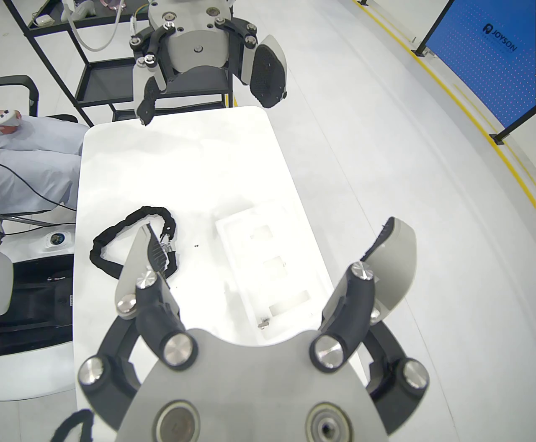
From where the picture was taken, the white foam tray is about eighteen inches away.
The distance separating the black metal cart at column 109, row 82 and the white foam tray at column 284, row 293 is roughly fifty-two inches.
